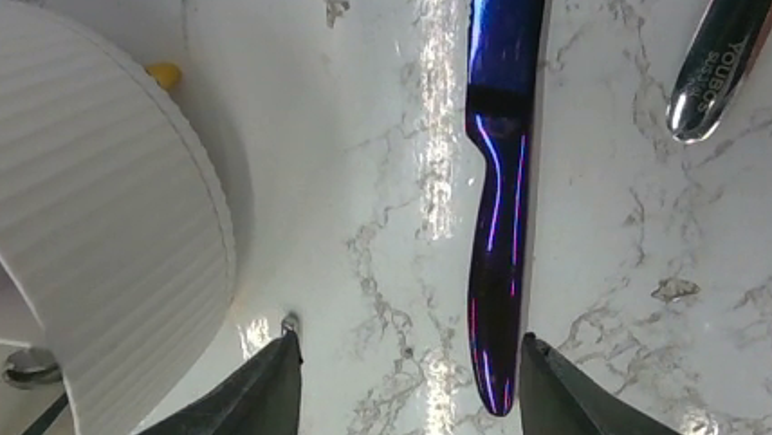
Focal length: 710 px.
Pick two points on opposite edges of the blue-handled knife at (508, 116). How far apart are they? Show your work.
True span: about 1.8 cm
Edge pixels: (468, 113), (533, 118)
Apparent span = sqrt((533 - 468)^2 + (118 - 113)^2) = 65 px
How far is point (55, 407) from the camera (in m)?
0.231
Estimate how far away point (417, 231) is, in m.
0.229
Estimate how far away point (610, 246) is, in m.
0.207
